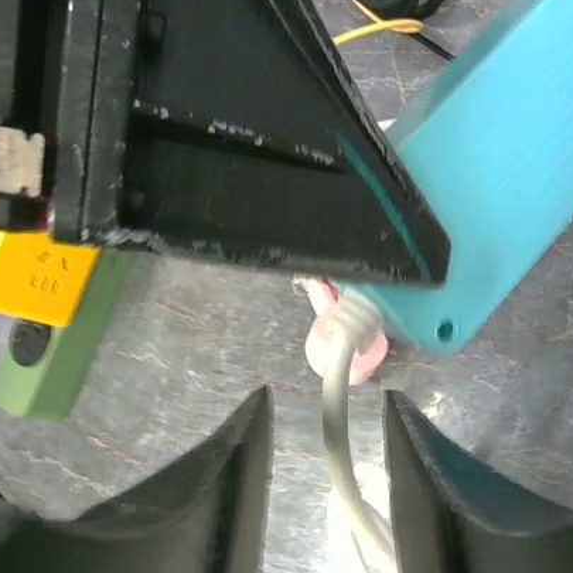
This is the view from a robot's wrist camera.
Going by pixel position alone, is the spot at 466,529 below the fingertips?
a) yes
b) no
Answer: a
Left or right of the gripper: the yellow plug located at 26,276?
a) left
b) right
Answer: a
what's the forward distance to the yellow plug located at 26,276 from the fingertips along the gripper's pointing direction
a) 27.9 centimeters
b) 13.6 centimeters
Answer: b
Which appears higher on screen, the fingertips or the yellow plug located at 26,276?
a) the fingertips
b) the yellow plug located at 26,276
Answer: b
